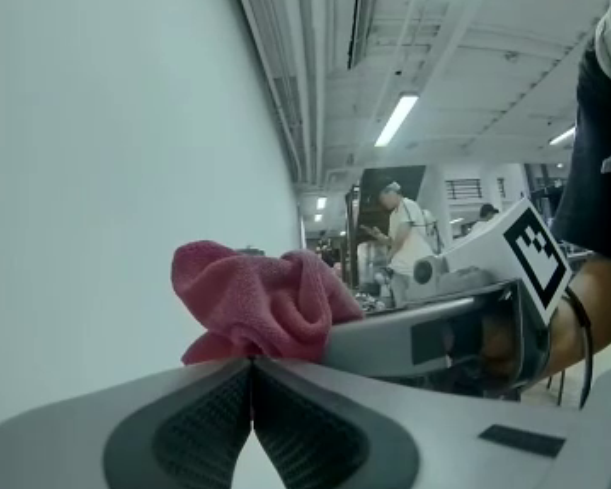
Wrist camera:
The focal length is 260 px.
(1) Please determine how far apart the cloth seen at x=259, y=302 and the surface at x=342, y=89 are. Measure in cm. Round it.
Solution: 301
(2) which one is more distant the cloth seen at x=259, y=302 or the surface at x=22, y=191
Solution: surface at x=22, y=191
(3) Calculate the distance from the surface at x=22, y=191 to the surface at x=337, y=74. Measure in cm. Round it.
Solution: 278
(4) The surface at x=337, y=74 vs the surface at x=218, y=2: is the first one farther from the camera? Yes or no?
Solution: yes
(5) Estimate the real-world distance between the surface at x=331, y=302 and the surface at x=239, y=69. Measure in cm. Round it.
Solution: 139
(6) Report the depth difference of the surface at x=342, y=89 with respect to the surface at x=331, y=302. Measure in cm. Round it.
Solution: 244
